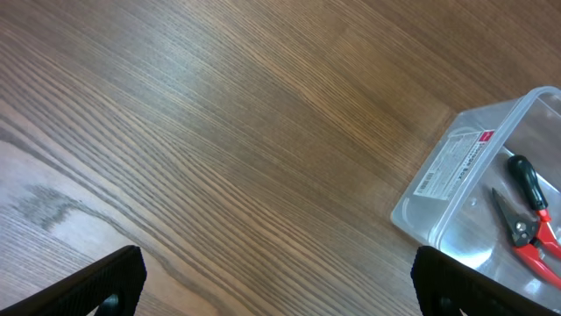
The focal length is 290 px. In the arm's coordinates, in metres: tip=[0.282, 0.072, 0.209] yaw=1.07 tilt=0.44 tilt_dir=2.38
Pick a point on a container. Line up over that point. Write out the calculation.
Container: pixel (444, 211)
Going straight down, the gripper lands at: (254, 183)
Gap right in the picture ≈ 0.157 m
Gap up in the picture ≈ -0.014 m
Picture right, in the arm's axes = (cos(yaw), sin(yaw)) = (cos(1.07), sin(1.07)) = (0.480, 0.877)
Picture up, in the arm's axes = (-sin(yaw), cos(yaw)) = (-0.877, 0.480)
Move = gap right × picture right + gap up × picture up = 0.157 × (0.480, 0.877) + (-0.014) × (-0.877, 0.480) = (0.088, 0.131) m
Goal = tip + move = (0.282, 0.072) + (0.088, 0.131) = (0.370, 0.203) m
Distance to move = √(0.088² + 0.131²) = 0.158 m
Lined up already (within 0.02 m)? 0.158 ≥ 0.02, so no
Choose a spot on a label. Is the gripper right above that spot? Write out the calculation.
Label: pixel (465, 145)
Going straight down, the gripper lands at: (254, 183)
Gap right in the picture ≈ 0.204 m
Gap up in the picture ≈ 0.043 m
Picture right, in the arm's axes = (cos(yaw), sin(yaw)) = (cos(1.07), sin(1.07)) = (0.480, 0.877)
Picture up, in the arm's axes = (-sin(yaw), cos(yaw)) = (-0.877, 0.480)
Move = gap right × picture right + gap up × picture up = 0.204 × (0.480, 0.877) + 0.043 × (-0.877, 0.480) = (0.060, 0.200) m
Goal = tip + move = (0.282, 0.072) + (0.060, 0.200) = (0.342, 0.272) m
Distance to move = √(0.060² + 0.200²) = 0.209 m
Lined up (within 0.02 m)? 0.209 ≥ 0.02, so no
